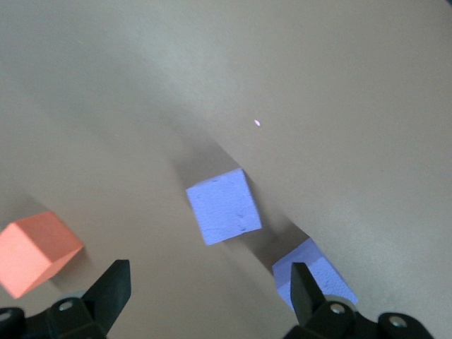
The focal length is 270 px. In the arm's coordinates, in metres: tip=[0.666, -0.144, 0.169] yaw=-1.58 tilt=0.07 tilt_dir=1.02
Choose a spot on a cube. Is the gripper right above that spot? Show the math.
Cube: at (38, 244)
Spot straight below the gripper: (224, 229)
Offset right in the image ~ -0.206 m
Offset up in the image ~ -0.018 m
Image right, in the arm's axes = (cos(yaw), sin(yaw)) = (cos(-1.58), sin(-1.58)) = (-0.009, -1.000)
Image up, in the arm's axes = (-sin(yaw), cos(yaw)) = (1.000, -0.009)
Move = offset right * image right + offset up * image up = -0.206 * (-0.009, -1.000) + (-0.018) * (1.000, -0.009) = (-0.016, 0.206) m
Goal = tip + move = (0.666, -0.144) + (-0.016, 0.206) = (0.650, 0.062) m
Length of the move = sqrt((-0.016)**2 + 0.206**2) = 0.207 m
Lined up (within 0.02 m)? 0.207 >= 0.02, so no
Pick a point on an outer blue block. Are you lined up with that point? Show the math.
Outer blue block: at (222, 201)
Spot straight below the gripper: (224, 229)
Offset right in the image ~ -0.001 m
Offset up in the image ~ 0.028 m
Image right, in the arm's axes = (cos(yaw), sin(yaw)) = (cos(-1.58), sin(-1.58)) = (-0.009, -1.000)
Image up, in the arm's axes = (-sin(yaw), cos(yaw)) = (1.000, -0.009)
Move = offset right * image right + offset up * image up = -0.001 * (-0.009, -1.000) + 0.028 * (1.000, -0.009) = (0.028, 0.001) m
Goal = tip + move = (0.666, -0.144) + (0.028, 0.001) = (0.694, -0.143) m
Length of the move = sqrt(0.028**2 + 0.001**2) = 0.028 m
Lined up (within 0.02 m)? 0.028 >= 0.02, so no
